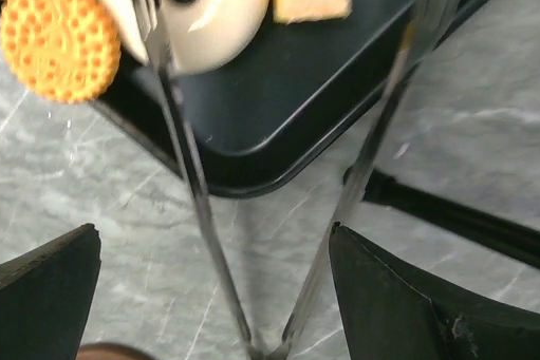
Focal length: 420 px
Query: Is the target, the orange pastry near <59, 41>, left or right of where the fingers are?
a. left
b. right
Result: a
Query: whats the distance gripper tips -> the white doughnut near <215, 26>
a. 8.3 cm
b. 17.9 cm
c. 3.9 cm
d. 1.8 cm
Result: a
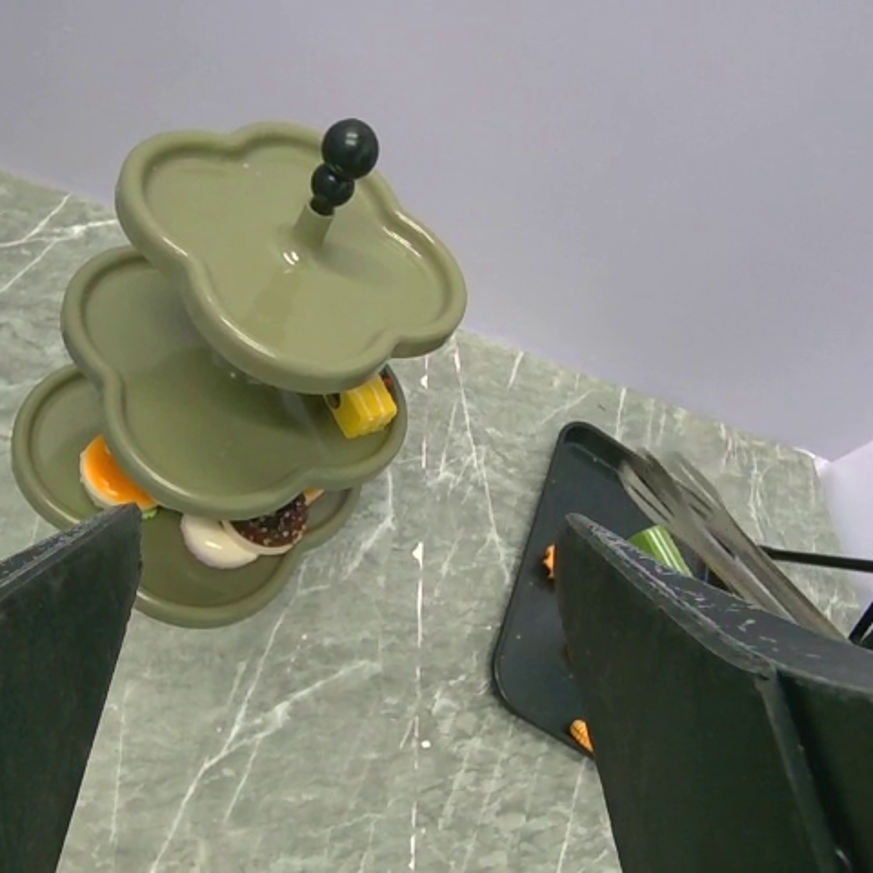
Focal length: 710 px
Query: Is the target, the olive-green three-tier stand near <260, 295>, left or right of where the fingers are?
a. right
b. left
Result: b
